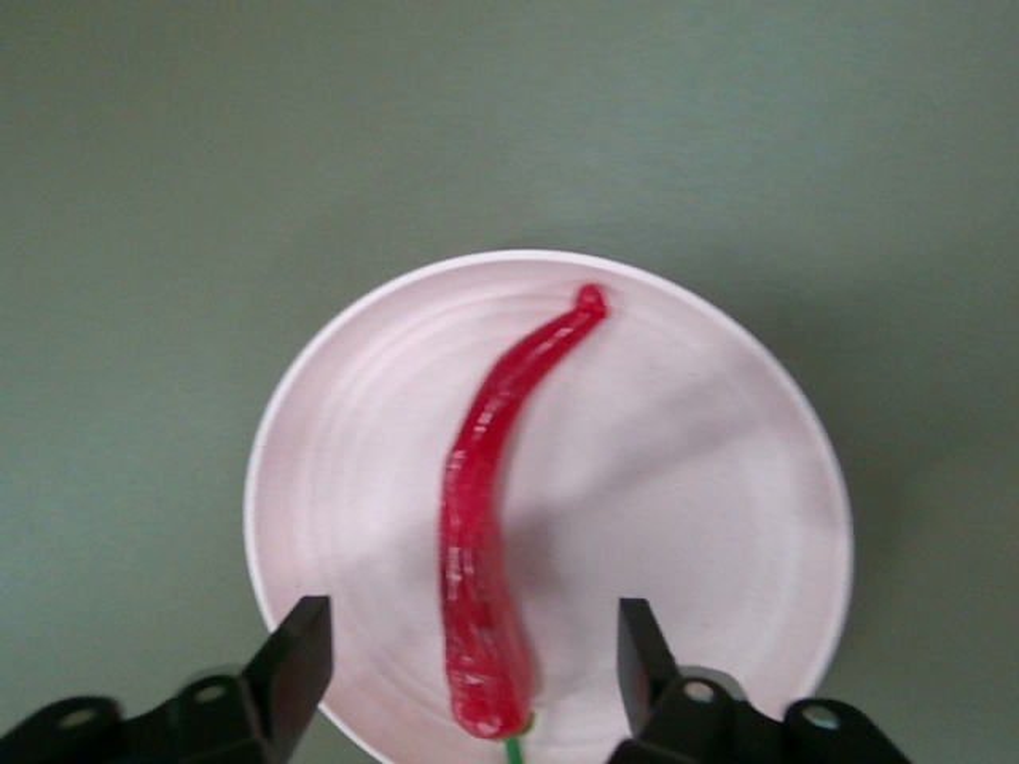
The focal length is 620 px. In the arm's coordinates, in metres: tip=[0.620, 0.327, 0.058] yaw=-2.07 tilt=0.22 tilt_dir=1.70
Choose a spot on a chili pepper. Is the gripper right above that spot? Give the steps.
Chili pepper: at (492, 518)
Where the gripper would land: (514, 527)
Offset right in the picture ≈ -0.008 m
Offset up in the picture ≈ 0.004 m
Picture right, in the arm's axes = (cos(yaw), sin(yaw)) = (cos(-2.07), sin(-2.07)) = (-0.479, -0.878)
Picture up, in the arm's axes = (-sin(yaw), cos(yaw)) = (0.878, -0.479)
Move = offset right × picture right + offset up × picture up = -0.008 × (-0.479, -0.878) + 0.004 × (0.878, -0.479) = (0.007, 0.005) m
Goal = tip + move = (0.620, 0.327) + (0.007, 0.005) = (0.627, 0.332) m
Length of the move = √(0.007² + 0.005²) = 0.009 m
Lined up (within 0.02 m)? 0.009 < 0.02, so yes
